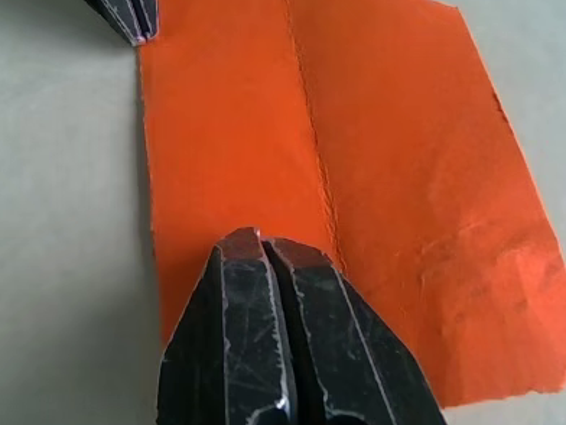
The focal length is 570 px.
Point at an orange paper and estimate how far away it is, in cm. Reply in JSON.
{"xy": [322, 110], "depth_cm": 12.5}
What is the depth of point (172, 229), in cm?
11.9
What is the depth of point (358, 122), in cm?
12.3
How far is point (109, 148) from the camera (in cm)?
13.0
